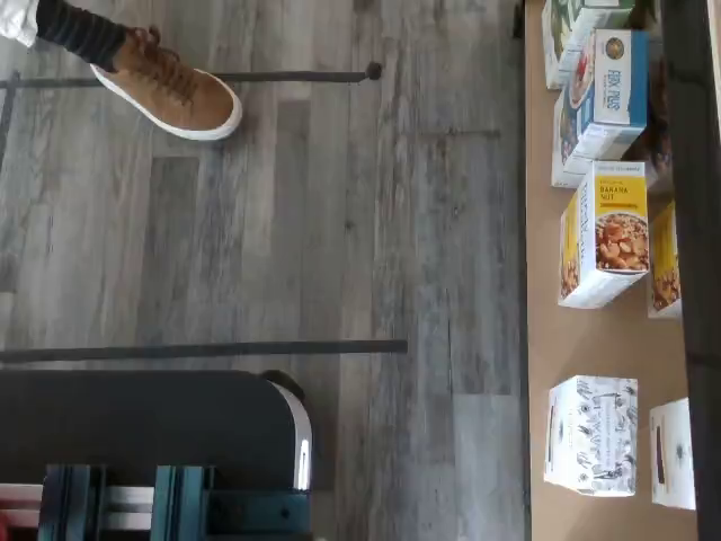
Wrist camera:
How far off is the brown shoe near (169, 90) from the spot at pixel (202, 265)? -> distance from the spot at pixel (202, 265) to the brown shoe near (169, 90) is roughly 28 cm
How far away does the brown shoe near (169, 90) sit from the point where this was shot? -> From the viewpoint of this photo, the brown shoe near (169, 90) is 107 cm away.
Depth to the spot at pixel (204, 32), please. -> The range from the camera to the spot at pixel (204, 32) is 118 cm.
what is distance of the spot at pixel (415, 461) to the camera -> The spot at pixel (415, 461) lies at roughly 99 cm from the camera.
What's the camera depth reading for the spot at pixel (341, 254)? -> Judging by eye, the spot at pixel (341, 254) is 107 cm from the camera.
depth from camera for the spot at pixel (437, 335) -> The z-distance from the camera to the spot at pixel (437, 335) is 103 cm.
